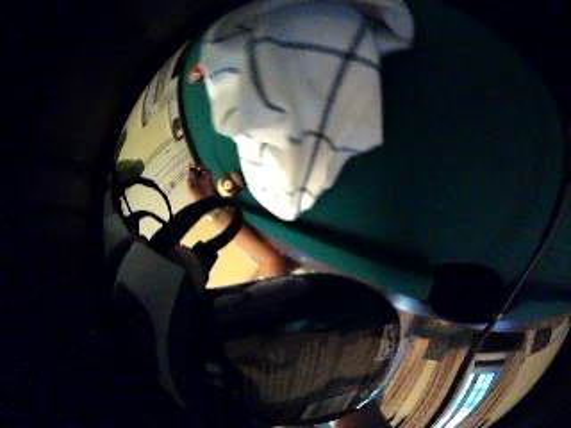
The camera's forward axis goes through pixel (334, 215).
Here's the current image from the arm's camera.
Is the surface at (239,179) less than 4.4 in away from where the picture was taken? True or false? false
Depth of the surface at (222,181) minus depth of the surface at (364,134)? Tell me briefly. It's 6.5 in farther away.
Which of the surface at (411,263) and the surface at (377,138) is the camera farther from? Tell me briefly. The surface at (411,263) is further away.
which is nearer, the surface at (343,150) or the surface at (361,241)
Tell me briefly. The surface at (343,150) is nearer.
